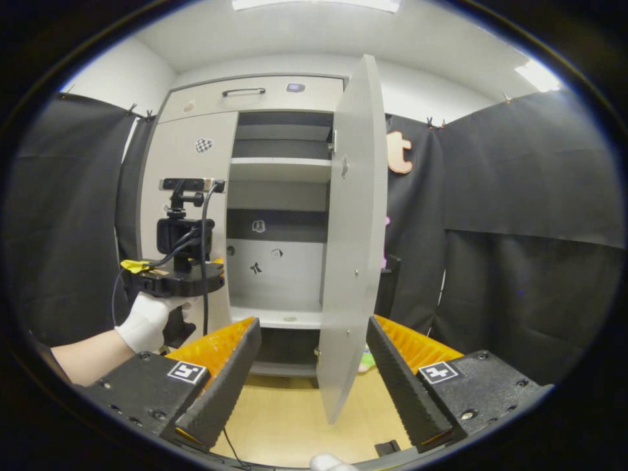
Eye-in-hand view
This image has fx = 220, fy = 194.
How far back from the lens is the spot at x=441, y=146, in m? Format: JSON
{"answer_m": 1.041}
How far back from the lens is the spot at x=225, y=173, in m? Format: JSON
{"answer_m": 0.416}
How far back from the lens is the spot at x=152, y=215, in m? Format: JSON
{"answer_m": 0.399}
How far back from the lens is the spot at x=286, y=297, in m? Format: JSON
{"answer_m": 0.763}
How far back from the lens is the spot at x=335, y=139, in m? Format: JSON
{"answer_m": 0.416}
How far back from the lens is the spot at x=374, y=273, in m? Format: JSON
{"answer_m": 0.206}
